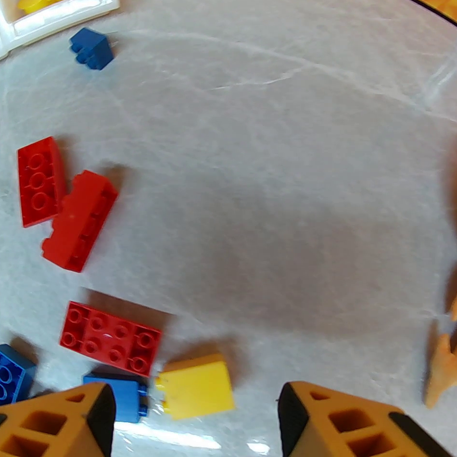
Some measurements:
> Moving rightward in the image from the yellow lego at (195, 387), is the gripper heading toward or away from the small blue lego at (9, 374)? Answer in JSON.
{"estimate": "away from"}
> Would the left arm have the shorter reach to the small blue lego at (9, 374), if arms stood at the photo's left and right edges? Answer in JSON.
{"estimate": "yes"}
